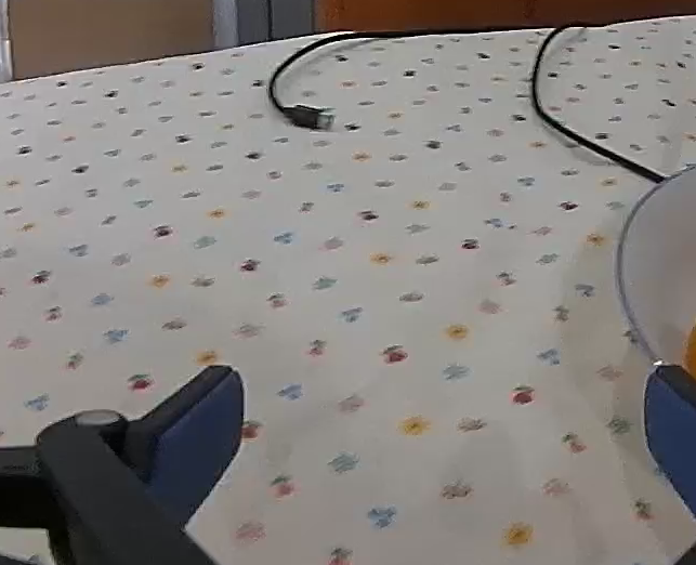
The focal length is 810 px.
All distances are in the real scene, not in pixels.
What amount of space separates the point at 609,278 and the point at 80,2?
4.889ft

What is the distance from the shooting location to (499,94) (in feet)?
1.447

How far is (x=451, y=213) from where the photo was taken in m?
0.346

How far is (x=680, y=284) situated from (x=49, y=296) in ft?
0.791

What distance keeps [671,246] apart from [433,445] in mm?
114

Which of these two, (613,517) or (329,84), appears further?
(329,84)

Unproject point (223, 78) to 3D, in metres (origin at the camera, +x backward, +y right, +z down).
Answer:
(-0.469, -0.076, -0.120)

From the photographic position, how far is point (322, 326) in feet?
0.962

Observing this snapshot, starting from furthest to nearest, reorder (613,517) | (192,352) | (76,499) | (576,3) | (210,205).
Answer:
(576,3) > (210,205) > (192,352) > (613,517) > (76,499)

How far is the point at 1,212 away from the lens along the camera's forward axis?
0.360 m

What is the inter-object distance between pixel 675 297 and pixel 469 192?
0.124 meters

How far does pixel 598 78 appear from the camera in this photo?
17.87 inches

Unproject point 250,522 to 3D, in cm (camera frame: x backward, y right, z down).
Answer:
(-22.6, -2.9, 6.9)

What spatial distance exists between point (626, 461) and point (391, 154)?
0.680ft

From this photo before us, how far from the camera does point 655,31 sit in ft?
1.669

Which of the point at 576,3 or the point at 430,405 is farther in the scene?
the point at 576,3

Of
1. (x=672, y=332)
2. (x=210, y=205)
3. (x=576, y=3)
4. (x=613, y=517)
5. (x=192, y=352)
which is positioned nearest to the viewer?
(x=613, y=517)

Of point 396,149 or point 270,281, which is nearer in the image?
point 270,281

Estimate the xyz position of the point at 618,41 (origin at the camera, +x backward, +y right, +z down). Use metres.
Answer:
(-0.492, 0.177, -0.157)

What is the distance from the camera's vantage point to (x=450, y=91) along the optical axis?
445 millimetres

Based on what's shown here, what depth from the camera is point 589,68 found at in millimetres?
467

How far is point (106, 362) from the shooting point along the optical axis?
0.281 metres

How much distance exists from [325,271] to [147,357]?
0.258 feet
